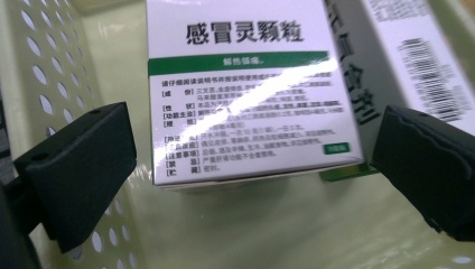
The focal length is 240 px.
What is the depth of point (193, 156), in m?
0.08
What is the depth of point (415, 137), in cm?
6.9
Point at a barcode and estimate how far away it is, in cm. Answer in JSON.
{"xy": [416, 57], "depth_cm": 9.8}
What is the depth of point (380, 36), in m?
0.10
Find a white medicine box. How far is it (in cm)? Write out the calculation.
Location: (252, 91)
Endpoints: (150, 94), (343, 86)
Size in the image = √((343 − 150)² + (94 − 86)²) = 193 px
Real size ≈ 7.5 cm
Depth = focal length × real size ÷ size in the image = 240 × 7.5 ÷ 193 = 9.3 cm
